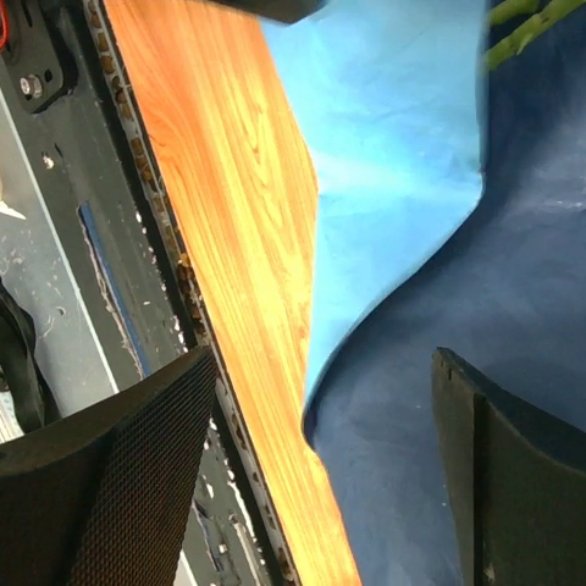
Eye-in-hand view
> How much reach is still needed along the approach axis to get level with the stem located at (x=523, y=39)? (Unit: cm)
6.0 centimetres
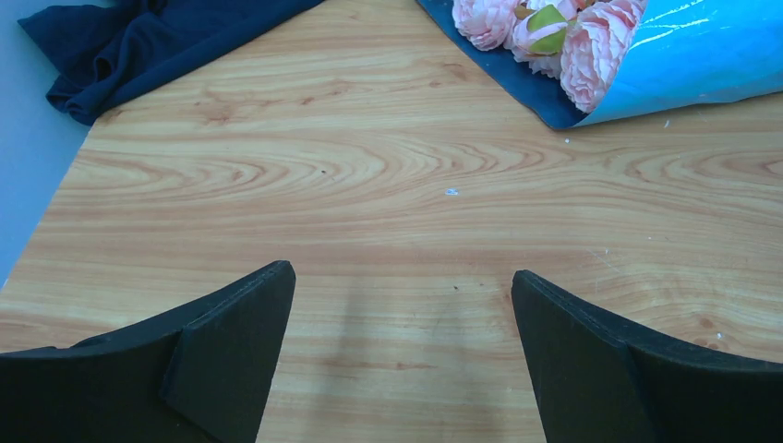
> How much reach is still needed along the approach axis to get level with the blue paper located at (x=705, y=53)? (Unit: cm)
12.5 centimetres
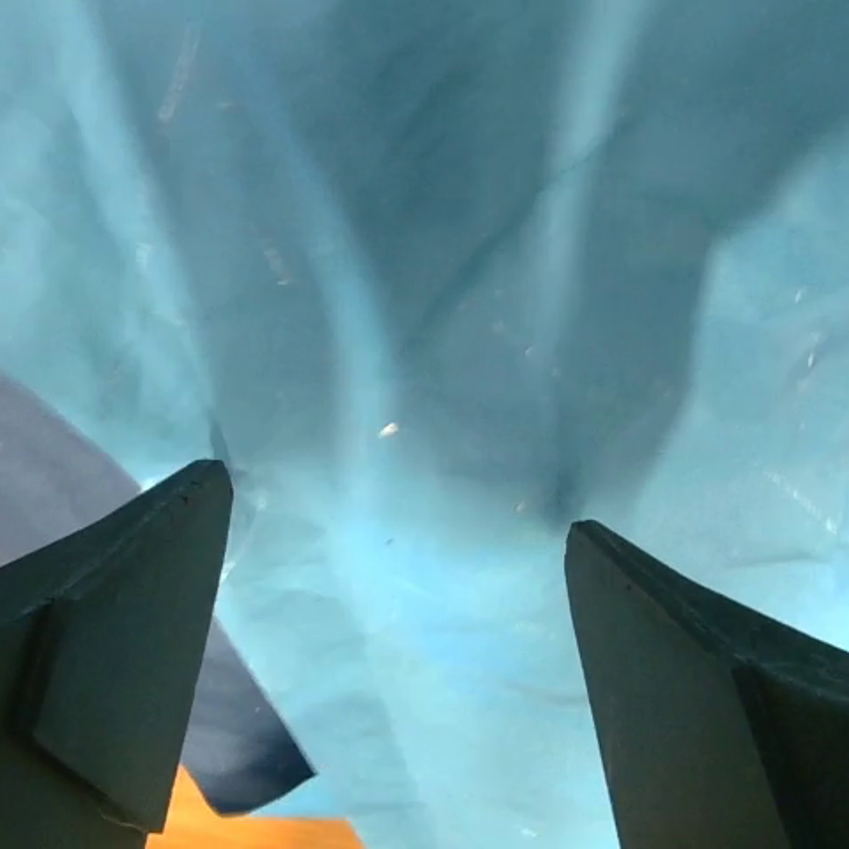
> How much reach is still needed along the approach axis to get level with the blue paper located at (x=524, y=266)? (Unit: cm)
2.1 centimetres
